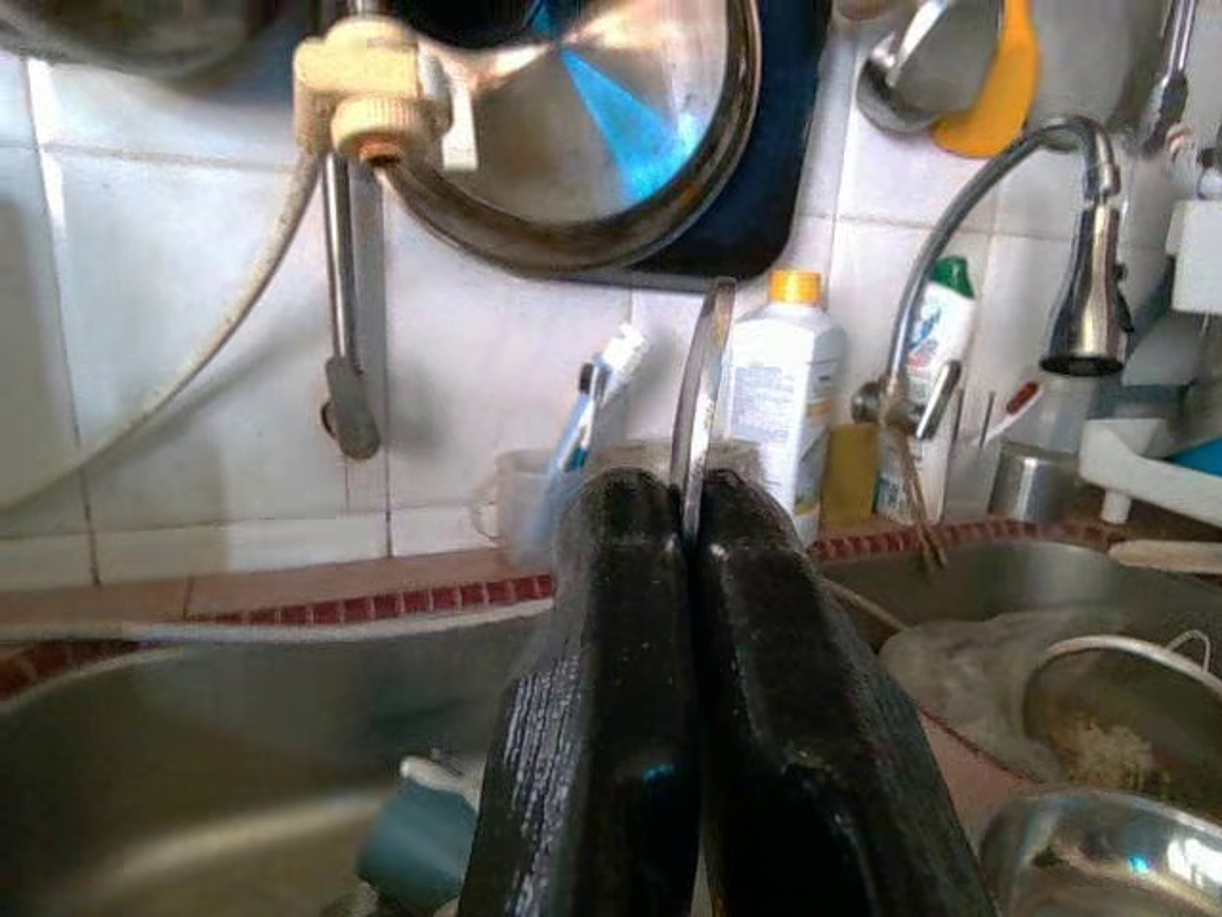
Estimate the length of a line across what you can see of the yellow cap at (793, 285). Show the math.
Actual span ≈ 3.7 cm
Opposite edges: (770, 284), (819, 288)
Span in pixels = sqrt((819 - 770)^2 + (288 - 284)^2) = 49 px
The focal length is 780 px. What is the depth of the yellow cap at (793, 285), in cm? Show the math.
Distance = focal length * actual span / span in pixels = 780 * 3.7 / 49 = 58.9 cm
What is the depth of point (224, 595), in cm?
50.5
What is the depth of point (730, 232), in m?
0.578
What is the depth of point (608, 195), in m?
0.497
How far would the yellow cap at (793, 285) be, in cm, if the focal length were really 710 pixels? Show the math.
Distance = focal length * actual span / span in pixels = 710 * 3.7 / 49 = 53.6 cm
